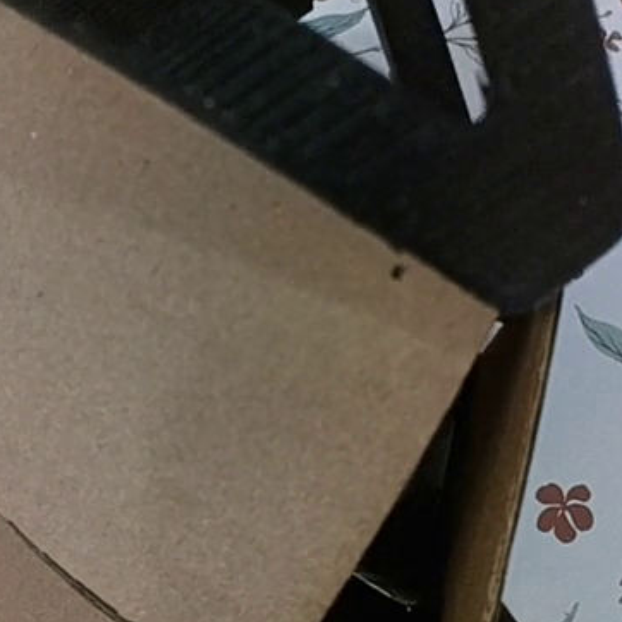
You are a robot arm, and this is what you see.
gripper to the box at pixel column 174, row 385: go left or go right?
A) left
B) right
A
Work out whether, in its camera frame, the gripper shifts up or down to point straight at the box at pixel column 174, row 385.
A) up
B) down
A
